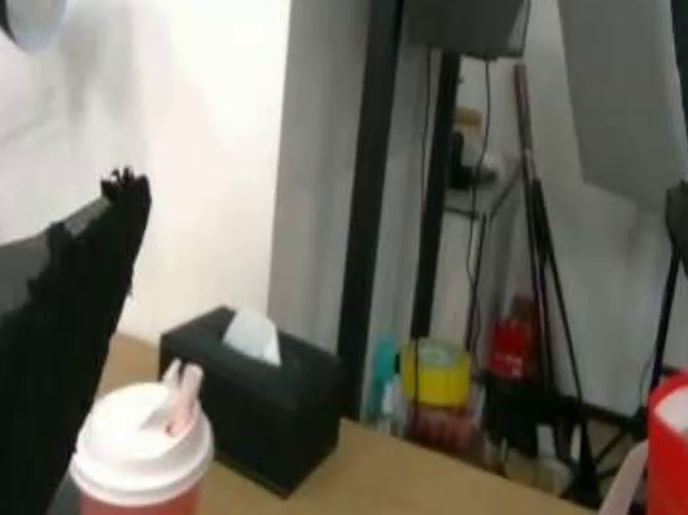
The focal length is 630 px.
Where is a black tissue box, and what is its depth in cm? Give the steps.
Location: (274, 417)
Opposite edges: (160, 345), (335, 441)
Size in the image = sqrt((335 - 160)^2 + (441 - 345)^2) = 200 px
Actual size: about 23.5 cm
Distance from the camera = focal length * actual size / size in the image = 630 * 23.5 / 200 = 74.0 cm
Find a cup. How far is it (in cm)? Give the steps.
Location: (144, 453)
Opposite edges: (80, 510), (199, 498)
Size in the image = sqrt((199 - 80)^2 + (510 - 498)^2) = 120 px
Actual size: about 7.3 cm
Distance from the camera = focal length * actual size / size in the image = 630 * 7.3 / 120 = 38.3 cm
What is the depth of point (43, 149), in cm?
105.1
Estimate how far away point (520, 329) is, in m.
2.672
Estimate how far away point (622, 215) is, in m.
2.697
